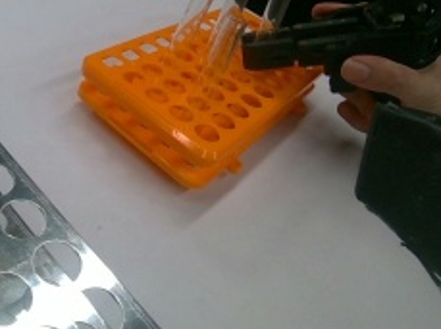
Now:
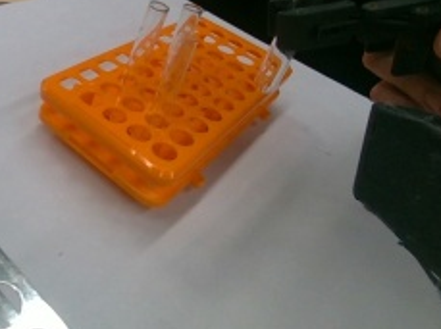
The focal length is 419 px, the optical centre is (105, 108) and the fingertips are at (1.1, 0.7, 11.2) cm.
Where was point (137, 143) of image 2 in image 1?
[180, 123]
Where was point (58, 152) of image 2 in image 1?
[97, 130]
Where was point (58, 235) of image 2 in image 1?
[98, 210]
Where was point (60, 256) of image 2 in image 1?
[99, 230]
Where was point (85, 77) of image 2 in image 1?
[127, 57]
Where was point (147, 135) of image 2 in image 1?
[189, 116]
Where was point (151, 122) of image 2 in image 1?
[192, 104]
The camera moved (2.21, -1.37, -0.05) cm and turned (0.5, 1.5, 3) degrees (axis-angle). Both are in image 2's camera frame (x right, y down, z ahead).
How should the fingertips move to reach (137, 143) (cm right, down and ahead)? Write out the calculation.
In image 1: (180, 123)
Lens distortion: small
Corrected for the turn = (180, 123) rotated by (-0.5, -1.5, -3) degrees = (170, 123)
Disparity in x = 170 - 137 = 33 px
Pixels from centre = 170 - 105 = 65 px
Depth = (focal length * move right - pixels from centre * move ahead) / disparity = (419 * 2.21 - 65 * (-0.05)) / 33 = (925.99 - (-3.25)) / 33 = 929.24 / 33 = 28.2 cm
Right of the camera = (x - centre x) * depth / focal length = (137 - 105) * 28.2 / 419 = 2.2 cm
Down from the camera = (y - centre y) * depth / focal length = (143 - 108) * 28.2 / 419 = 2.4 cm
Offset = (right, down, depth) - fingertips = (2.2, 2.4, 28.2) - (1.1, 0.7, 11.2) = (1.1, 1.7, 17.0) cm
Would closing now pinch that exact spot? no
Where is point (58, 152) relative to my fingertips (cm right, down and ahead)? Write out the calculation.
In image 1: (97, 130)
Lens distortion: small
Corrected for the turn = (97, 130) rotated by (-0.5, -1.5, -3) degrees = (87, 134)
Disparity in x = 87 - 58 = 29 px
Pixels from centre = 87 - 105 = -18 px
Depth = (focal length * move right - pixels from centre * move ahead) / disparity = (419 * 2.21 - (-18) * (-0.05)) / 29 = (925.99 - 0.9) / 29 = 925.09 / 29 = 31.9 cm
Right of the camera = (x - centre x) * depth / focal length = (58 - 105) * 31.9 / 419 = -3.6 cm
Down from the camera = (y - centre y) * depth / focal length = (152 - 108) * 31.9 / 419 = 3.3 cm
Offset = (right, down, depth) - fingertips = (-3.6, 3.3, 31.9) - (1.1, 0.7, 11.2) = (-4.7, 2.6, 20.7) cm
Would closing now pinch that exact spot? no
